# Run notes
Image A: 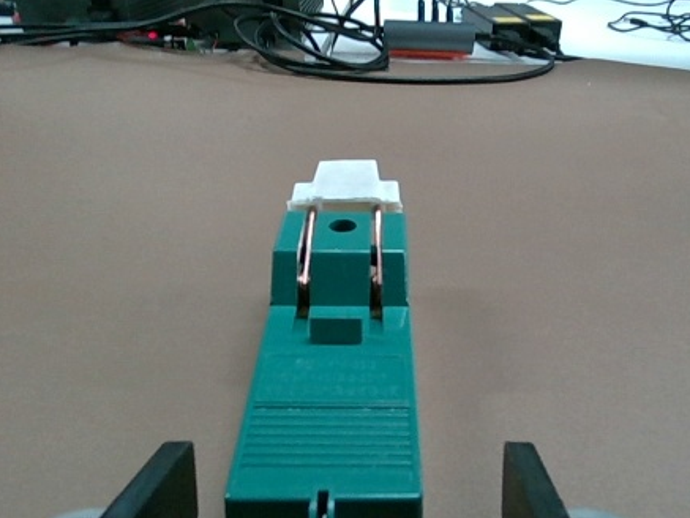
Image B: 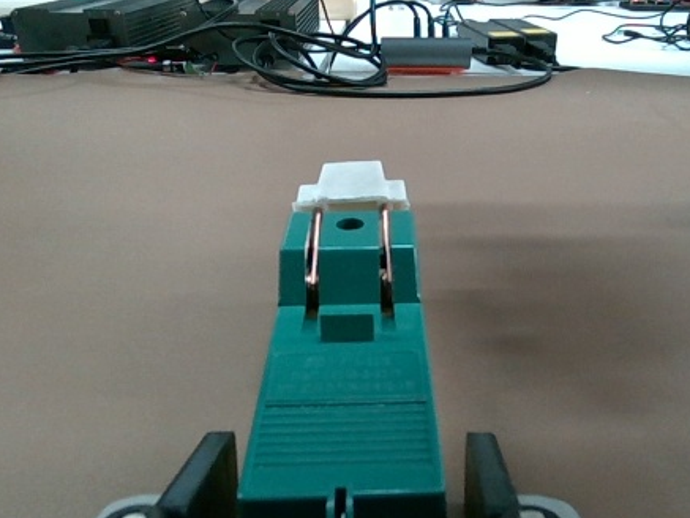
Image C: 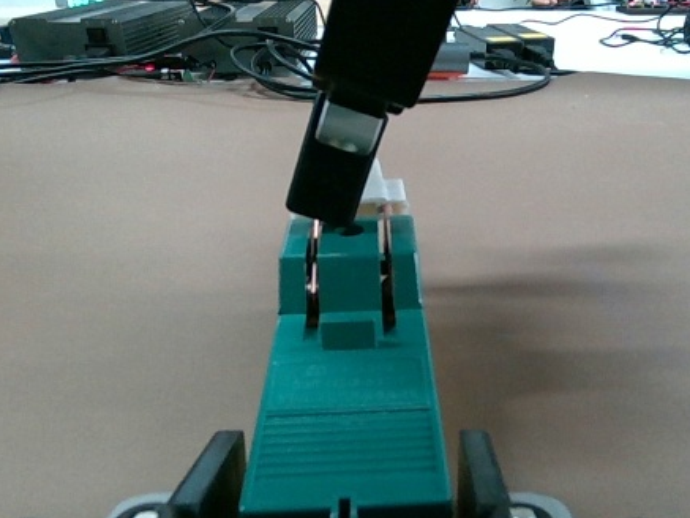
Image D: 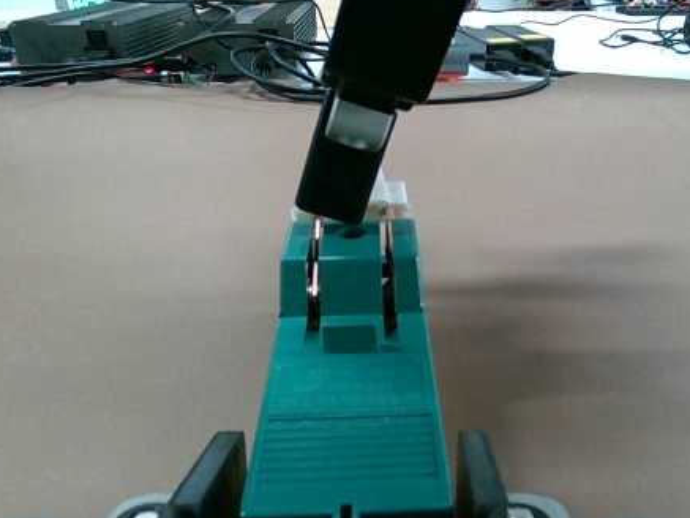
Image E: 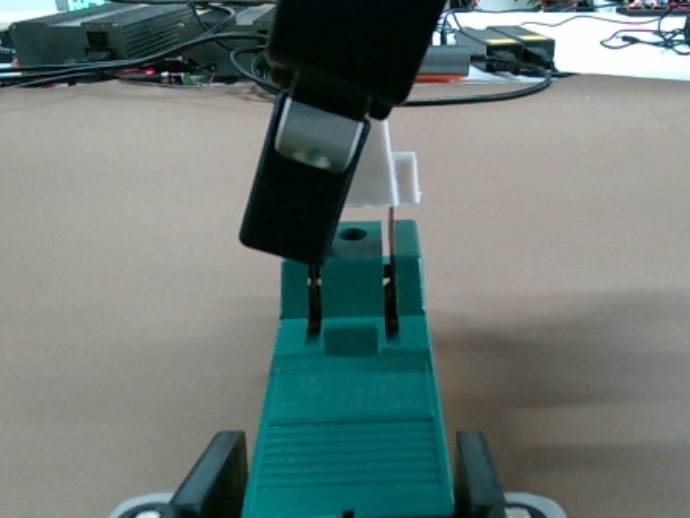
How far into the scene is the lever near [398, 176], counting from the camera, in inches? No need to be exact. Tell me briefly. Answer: Estimated at 7 inches.
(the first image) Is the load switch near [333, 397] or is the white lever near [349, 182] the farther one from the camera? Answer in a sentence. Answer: The white lever is deeper.
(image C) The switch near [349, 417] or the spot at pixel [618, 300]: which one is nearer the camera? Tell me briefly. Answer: The switch near [349, 417], I think.
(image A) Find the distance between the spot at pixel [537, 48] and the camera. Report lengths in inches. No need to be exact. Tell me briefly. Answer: Looks like 24 inches.
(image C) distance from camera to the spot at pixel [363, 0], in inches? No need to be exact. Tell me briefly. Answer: Depth: 6 inches.
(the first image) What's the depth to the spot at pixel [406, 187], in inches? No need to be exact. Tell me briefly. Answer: Somewhere near 13 inches.
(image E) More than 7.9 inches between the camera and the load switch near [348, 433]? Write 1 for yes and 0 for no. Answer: 0
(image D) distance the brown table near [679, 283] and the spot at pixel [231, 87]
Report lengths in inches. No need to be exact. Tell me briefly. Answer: 18 inches or so.
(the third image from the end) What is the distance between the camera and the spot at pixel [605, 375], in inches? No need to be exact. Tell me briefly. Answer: Approximately 8 inches.
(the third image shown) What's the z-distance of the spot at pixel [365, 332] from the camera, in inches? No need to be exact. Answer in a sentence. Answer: The spot at pixel [365, 332] sits about 7 inches away.
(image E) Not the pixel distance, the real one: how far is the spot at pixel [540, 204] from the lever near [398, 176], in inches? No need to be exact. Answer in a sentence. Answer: It comes to 7 inches.
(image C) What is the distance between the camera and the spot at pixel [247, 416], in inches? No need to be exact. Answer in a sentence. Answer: The depth is 8 inches.
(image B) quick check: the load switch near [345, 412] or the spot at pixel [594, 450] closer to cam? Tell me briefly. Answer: The load switch near [345, 412], I think.
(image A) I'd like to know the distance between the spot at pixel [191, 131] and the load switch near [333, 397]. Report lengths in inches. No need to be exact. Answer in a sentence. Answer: It comes to 12 inches.
